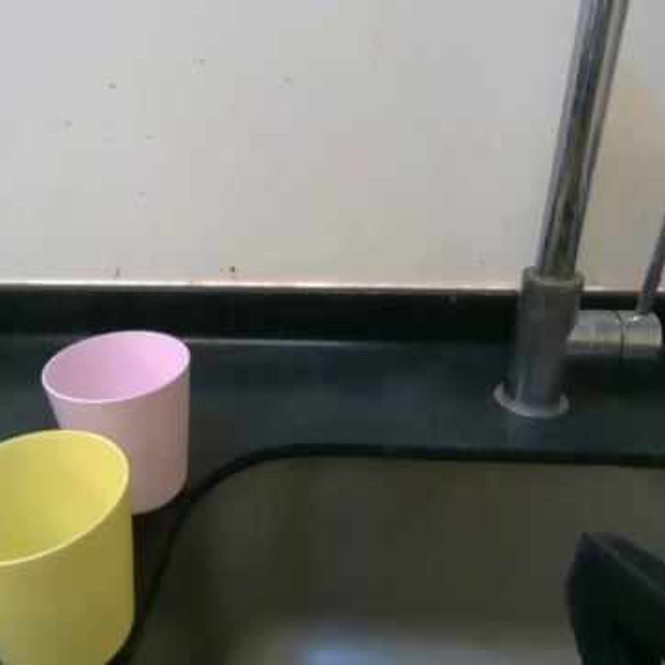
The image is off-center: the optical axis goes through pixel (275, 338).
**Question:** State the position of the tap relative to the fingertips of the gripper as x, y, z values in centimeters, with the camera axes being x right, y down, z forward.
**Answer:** [17.8, -3.9, 28.1]

